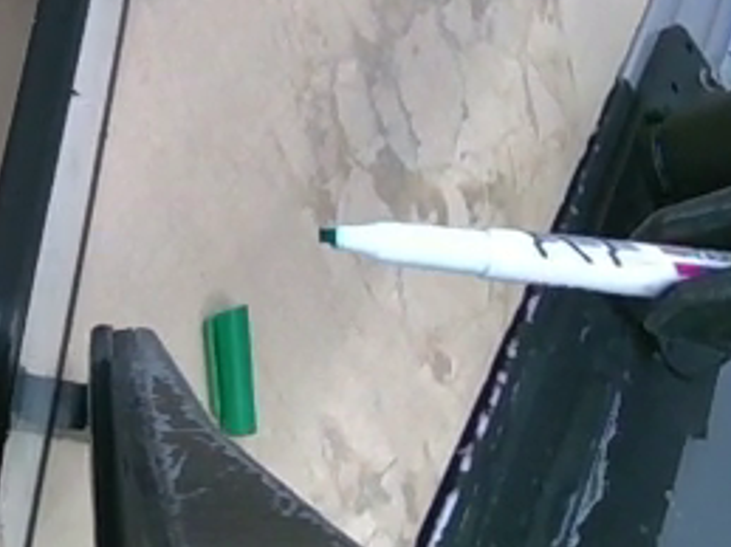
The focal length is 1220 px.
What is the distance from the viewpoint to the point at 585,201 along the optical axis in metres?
0.600

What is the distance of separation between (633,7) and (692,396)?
218 millimetres

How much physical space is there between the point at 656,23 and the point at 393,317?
1.029ft

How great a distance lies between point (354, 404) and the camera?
1.468 ft

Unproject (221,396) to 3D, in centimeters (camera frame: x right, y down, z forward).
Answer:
(-4.7, 3.9, 39.4)

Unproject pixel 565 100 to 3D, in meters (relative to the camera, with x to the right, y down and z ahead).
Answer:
(0.093, -0.086, 0.616)

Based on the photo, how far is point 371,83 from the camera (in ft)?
1.628

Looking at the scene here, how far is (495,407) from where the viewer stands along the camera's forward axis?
0.507 m

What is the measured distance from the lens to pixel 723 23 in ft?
2.522

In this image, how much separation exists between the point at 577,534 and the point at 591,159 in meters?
0.187

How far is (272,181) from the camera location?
439 millimetres

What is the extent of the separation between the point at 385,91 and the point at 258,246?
0.112 metres

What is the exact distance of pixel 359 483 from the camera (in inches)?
17.33

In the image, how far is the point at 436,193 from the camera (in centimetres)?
51.4

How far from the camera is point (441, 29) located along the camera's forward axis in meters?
0.548

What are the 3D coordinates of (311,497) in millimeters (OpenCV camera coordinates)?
(-20, 74, 420)

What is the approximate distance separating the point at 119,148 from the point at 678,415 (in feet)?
1.070
